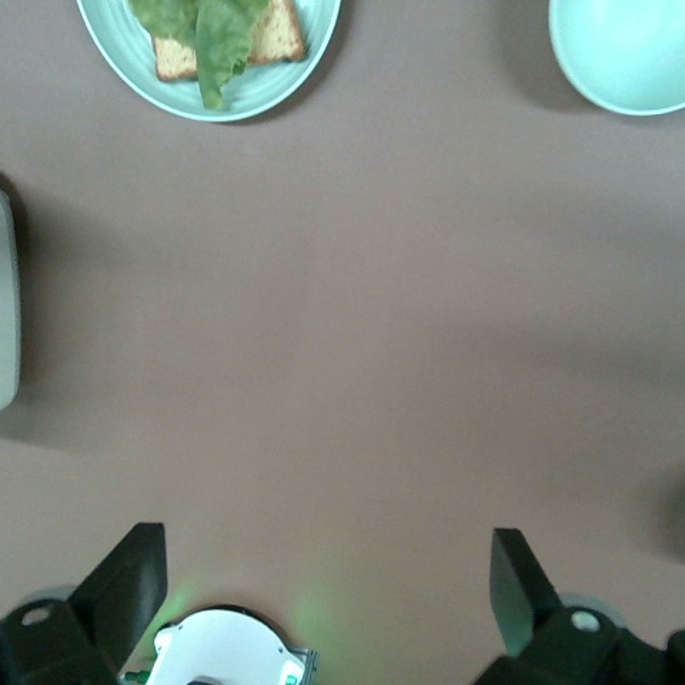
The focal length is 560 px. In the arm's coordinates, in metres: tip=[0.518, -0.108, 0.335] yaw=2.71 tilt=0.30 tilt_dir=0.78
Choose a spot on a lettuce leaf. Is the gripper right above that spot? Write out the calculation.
Lettuce leaf: at (224, 27)
Spot straight below the gripper: (393, 278)
Error right in the image: about -0.113 m
Error up in the image: about 0.191 m
Image right, in the arm's axes = (cos(yaw), sin(yaw)) = (cos(2.71), sin(2.71)) = (-0.908, 0.418)
Image up, in the arm's axes = (-sin(yaw), cos(yaw)) = (-0.418, -0.908)
Move = error right * image right + error up * image up = -0.113 * (-0.908, 0.418) + 0.191 * (-0.418, -0.908) = (0.023, -0.221) m
New position = tip + move = (0.518, -0.108) + (0.023, -0.221) = (0.541, -0.329) m
Length of the move = sqrt(0.023^2 + (-0.221)^2) = 0.222 m
Lined up (within 0.02 m)? 0.222 >= 0.02, so no
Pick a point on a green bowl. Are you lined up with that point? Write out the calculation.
Green bowl: at (642, 57)
Spot straight below the gripper: (393, 278)
Error right in the image: about 0.178 m
Error up in the image: about 0.165 m
Image right, in the arm's axes = (cos(yaw), sin(yaw)) = (cos(2.71), sin(2.71)) = (-0.908, 0.418)
Image up, in the arm's axes = (-sin(yaw), cos(yaw)) = (-0.418, -0.908)
Move = error right * image right + error up * image up = 0.178 * (-0.908, 0.418) + 0.165 * (-0.418, -0.908) = (-0.231, -0.075) m
New position = tip + move = (0.518, -0.108) + (-0.231, -0.075) = (0.287, -0.183) m
Length of the move = sqrt((-0.231)^2 + (-0.075)^2) = 0.243 m
Lined up (within 0.02 m)? 0.243 >= 0.02, so no
